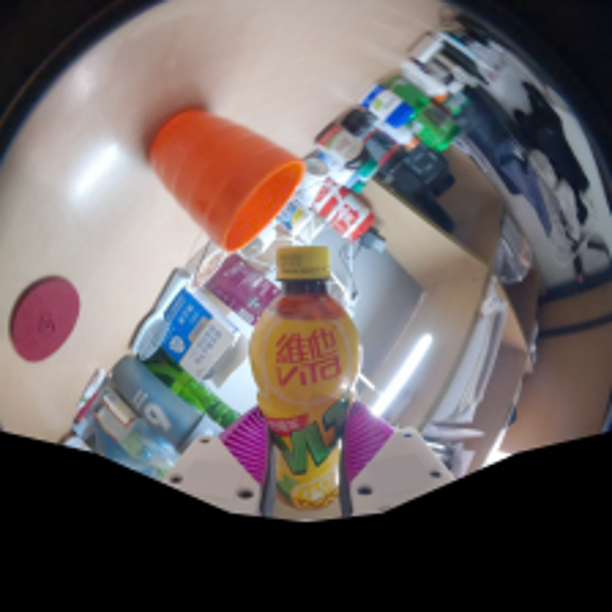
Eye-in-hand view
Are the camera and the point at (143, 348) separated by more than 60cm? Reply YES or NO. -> NO
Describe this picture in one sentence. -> A fisheye view shows a gripper with purple fingers at a yellow Vita drink bottle, with an orange cup, a dark red disc and a clutter of packages on a pale table behind it.
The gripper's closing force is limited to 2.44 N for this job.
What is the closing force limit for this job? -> 2.44 N
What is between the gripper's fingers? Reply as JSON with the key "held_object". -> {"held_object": "yellow Vita drink bottle"}
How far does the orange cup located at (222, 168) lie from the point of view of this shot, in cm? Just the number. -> 10.3
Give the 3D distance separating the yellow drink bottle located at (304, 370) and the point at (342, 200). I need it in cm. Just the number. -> 53.0
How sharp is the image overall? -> Somewhat soft and low resolution
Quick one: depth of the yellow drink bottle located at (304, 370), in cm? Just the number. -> 9.5
